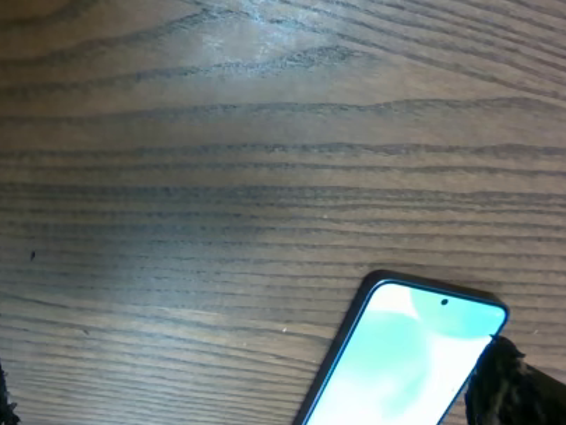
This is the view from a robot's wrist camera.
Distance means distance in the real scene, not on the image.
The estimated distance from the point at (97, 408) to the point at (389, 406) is 5.7 inches.
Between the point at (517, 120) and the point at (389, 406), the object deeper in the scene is the point at (389, 406).
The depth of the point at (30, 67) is 5.6 inches.
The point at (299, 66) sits 6.6 inches from the camera.
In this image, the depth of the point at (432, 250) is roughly 8.4 inches.
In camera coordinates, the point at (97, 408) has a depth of 8.1 inches.
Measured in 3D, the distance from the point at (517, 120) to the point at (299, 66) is 3.8 inches.
